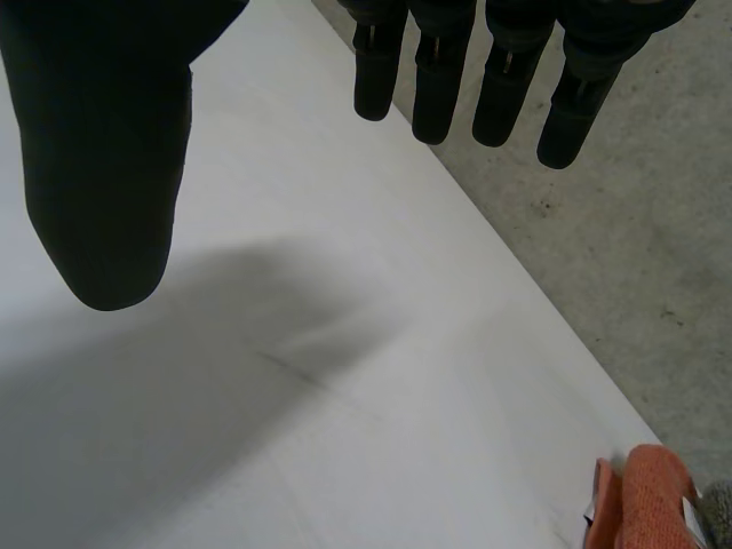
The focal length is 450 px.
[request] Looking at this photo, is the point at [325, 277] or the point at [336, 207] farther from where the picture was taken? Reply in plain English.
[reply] The point at [336, 207], it's more distant.
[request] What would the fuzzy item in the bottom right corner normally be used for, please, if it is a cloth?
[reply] Wiping or cleaning things
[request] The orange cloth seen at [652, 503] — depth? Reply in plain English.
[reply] Estimated at 0.295 m.
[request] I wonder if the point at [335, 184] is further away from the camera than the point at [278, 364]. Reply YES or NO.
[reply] YES
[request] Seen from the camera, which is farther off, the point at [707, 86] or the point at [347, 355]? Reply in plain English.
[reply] That would be the point at [707, 86].
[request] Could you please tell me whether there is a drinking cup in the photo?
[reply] No, there isn't.
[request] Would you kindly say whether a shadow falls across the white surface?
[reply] Yes, a soft grey shadow falls across the white surface.
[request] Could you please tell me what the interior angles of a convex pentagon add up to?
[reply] The interior angles of a convex pentagon add up to 540 degrees.
